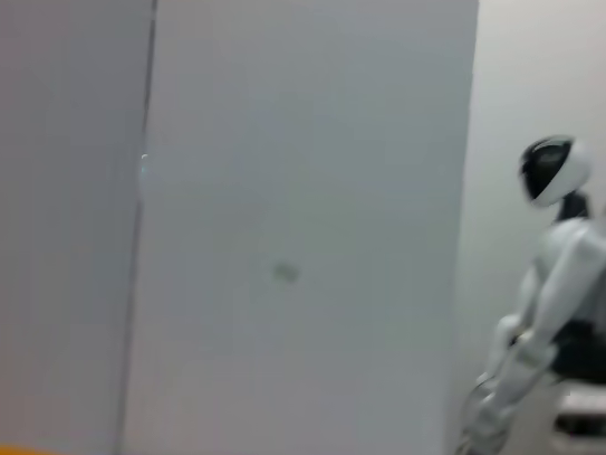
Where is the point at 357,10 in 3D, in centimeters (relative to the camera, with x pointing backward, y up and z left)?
(-84.0, 26.4, -6.6)

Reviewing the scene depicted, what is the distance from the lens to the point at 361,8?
0.84 meters

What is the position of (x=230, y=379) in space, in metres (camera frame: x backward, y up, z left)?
(-0.849, -0.191, 0.091)

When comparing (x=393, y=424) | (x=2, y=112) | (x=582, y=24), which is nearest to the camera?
(x=2, y=112)

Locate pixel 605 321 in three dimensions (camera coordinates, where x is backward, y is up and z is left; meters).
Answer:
(-1.958, -0.264, -0.847)

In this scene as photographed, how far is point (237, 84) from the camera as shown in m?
0.86

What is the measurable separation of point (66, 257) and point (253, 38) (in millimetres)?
359

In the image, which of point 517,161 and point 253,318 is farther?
point 517,161

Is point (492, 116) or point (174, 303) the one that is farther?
point (492, 116)

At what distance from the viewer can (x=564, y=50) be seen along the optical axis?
2449 mm

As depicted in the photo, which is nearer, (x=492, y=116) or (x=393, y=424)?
(x=393, y=424)

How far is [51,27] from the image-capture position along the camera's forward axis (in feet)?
2.19

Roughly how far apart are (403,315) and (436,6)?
0.37 meters

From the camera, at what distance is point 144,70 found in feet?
2.85

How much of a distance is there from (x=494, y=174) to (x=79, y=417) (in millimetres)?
2016

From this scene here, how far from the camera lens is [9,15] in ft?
1.98

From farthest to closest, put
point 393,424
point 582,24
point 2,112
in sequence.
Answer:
1. point 582,24
2. point 393,424
3. point 2,112

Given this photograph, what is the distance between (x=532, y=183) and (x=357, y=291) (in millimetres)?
1376

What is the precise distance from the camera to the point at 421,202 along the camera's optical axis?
821mm

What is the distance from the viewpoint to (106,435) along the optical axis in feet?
2.74

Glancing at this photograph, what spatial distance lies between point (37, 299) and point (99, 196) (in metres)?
0.16

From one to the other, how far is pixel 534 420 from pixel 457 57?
6.380 feet

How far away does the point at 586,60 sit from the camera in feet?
8.00
